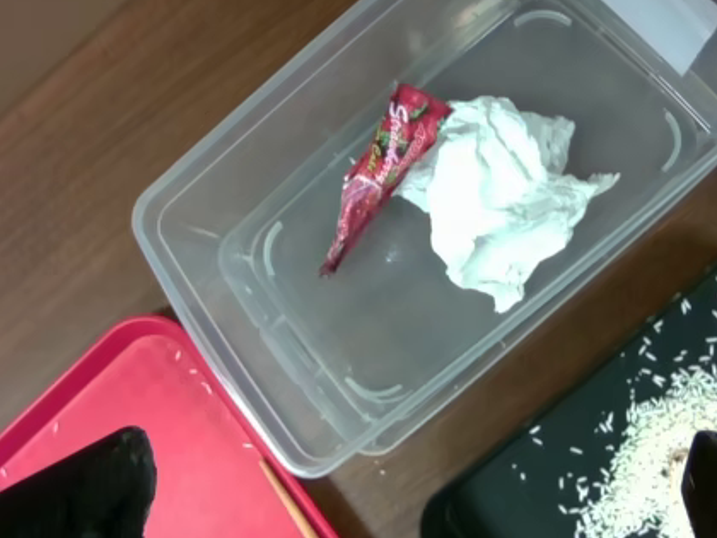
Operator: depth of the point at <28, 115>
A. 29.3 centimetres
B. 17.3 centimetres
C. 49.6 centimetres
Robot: C. 49.6 centimetres
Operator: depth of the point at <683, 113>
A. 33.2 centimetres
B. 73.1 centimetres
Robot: A. 33.2 centimetres
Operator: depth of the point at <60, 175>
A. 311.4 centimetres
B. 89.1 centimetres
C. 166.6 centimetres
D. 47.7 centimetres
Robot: D. 47.7 centimetres
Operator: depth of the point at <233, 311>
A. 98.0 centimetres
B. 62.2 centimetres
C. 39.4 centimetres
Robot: C. 39.4 centimetres
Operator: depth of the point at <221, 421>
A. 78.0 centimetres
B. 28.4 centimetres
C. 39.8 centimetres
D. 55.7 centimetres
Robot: C. 39.8 centimetres
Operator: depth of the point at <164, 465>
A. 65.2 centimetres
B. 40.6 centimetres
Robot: B. 40.6 centimetres
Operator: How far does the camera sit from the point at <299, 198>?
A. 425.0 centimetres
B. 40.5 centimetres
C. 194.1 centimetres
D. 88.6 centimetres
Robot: B. 40.5 centimetres
